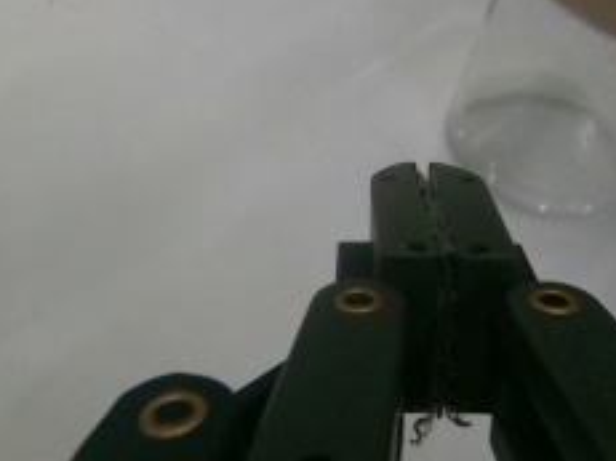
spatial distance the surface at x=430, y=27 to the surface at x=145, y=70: 127 mm
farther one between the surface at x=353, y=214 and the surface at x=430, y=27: the surface at x=430, y=27
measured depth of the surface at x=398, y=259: 83 mm
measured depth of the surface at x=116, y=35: 244 mm
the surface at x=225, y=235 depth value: 192 mm
